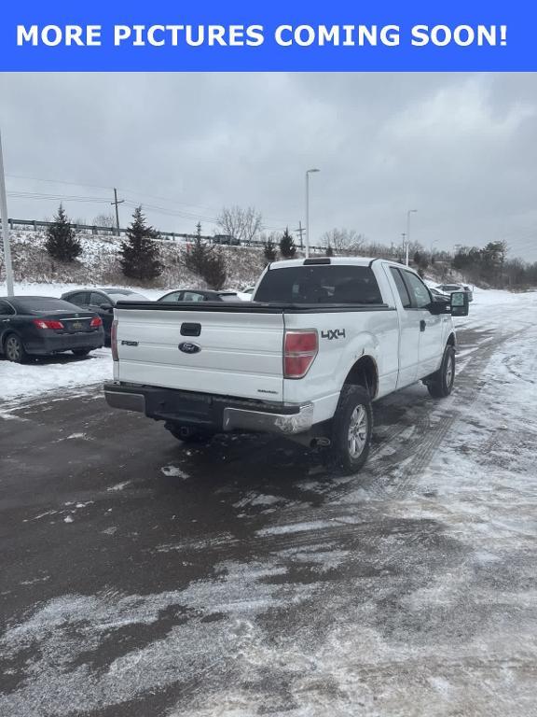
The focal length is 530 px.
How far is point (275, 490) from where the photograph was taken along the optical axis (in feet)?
14.9

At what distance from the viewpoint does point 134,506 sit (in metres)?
4.27

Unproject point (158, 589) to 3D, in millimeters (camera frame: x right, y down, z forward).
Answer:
(-648, 1353, 3119)

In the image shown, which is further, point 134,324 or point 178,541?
point 134,324

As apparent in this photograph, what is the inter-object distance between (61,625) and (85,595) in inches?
10.8

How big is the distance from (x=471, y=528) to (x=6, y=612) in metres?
3.04

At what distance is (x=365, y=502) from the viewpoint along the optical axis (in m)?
4.29

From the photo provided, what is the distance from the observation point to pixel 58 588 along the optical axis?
316cm

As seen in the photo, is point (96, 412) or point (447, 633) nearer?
point (447, 633)

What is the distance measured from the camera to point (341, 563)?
11.1 feet

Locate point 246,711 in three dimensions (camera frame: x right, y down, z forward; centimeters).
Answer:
(-9, 147, 221)

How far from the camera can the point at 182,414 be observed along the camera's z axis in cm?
461

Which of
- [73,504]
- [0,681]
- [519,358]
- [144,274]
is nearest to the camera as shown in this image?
[0,681]

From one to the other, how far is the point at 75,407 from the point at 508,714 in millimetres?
6837

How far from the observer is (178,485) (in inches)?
186

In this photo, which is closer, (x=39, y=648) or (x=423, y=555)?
(x=39, y=648)

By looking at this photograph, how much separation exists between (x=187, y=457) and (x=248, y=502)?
1.34m

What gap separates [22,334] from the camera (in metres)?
10.9

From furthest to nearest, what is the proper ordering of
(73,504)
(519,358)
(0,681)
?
(519,358), (73,504), (0,681)

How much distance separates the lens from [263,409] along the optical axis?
4172mm

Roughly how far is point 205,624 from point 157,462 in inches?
106

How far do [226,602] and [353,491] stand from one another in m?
1.82

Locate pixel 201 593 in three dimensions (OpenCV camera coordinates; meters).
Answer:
(-0.39, 1.36, 3.08)
